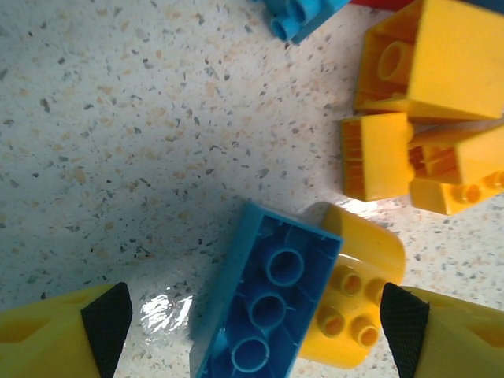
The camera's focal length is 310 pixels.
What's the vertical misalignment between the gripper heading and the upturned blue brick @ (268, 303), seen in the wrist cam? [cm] Nudge it 1.4 centimetres down.
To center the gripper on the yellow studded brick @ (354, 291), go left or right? It's right for the yellow studded brick @ (354, 291).
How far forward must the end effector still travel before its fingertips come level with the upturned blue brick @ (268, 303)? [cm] Roughly 1.2 centimetres.
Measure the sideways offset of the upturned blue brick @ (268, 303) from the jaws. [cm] It comes to 0.4 centimetres right.
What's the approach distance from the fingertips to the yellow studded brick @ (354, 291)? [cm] 1.6 centimetres from the fingertips.
